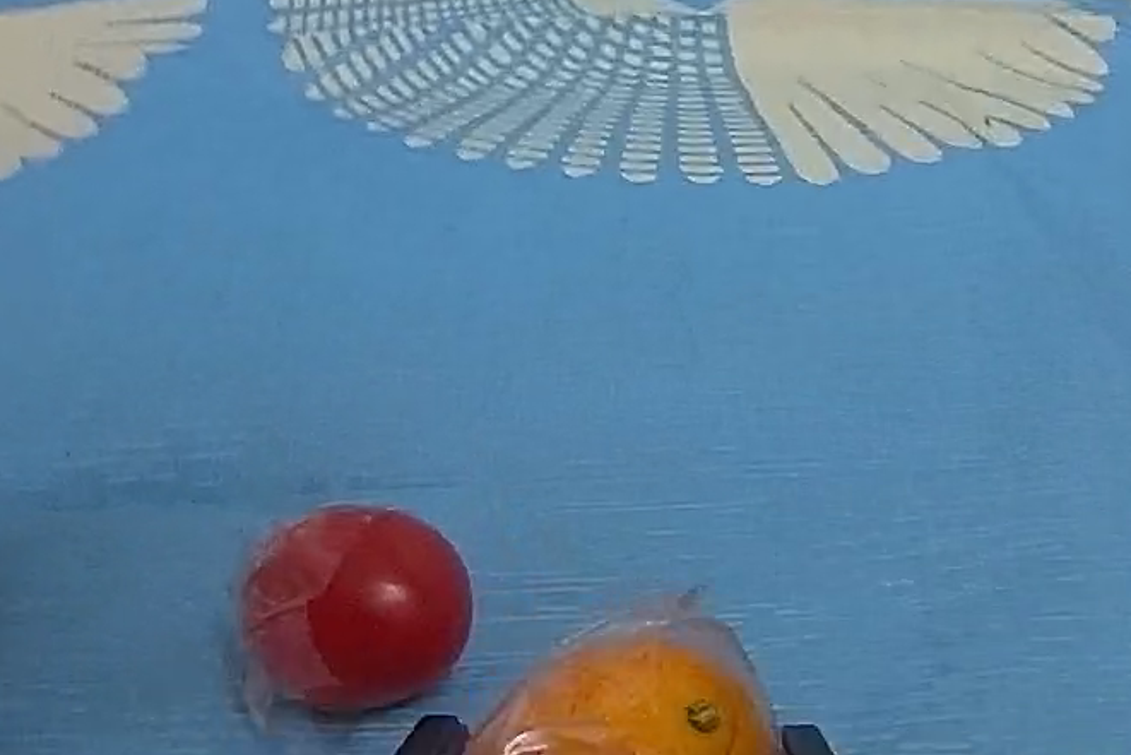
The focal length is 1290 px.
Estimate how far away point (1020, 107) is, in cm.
34.1
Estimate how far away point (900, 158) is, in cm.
31.4
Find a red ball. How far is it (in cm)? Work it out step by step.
Position in the image: (361, 610)
Edges: (240, 612), (473, 612)
Span in pixels = 473 - 240 = 233 px
Real span: about 3.3 cm
Depth = focal length * real span / span in pixels = 1290 * 3.3 / 233 = 18.3 cm
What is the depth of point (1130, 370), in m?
0.24
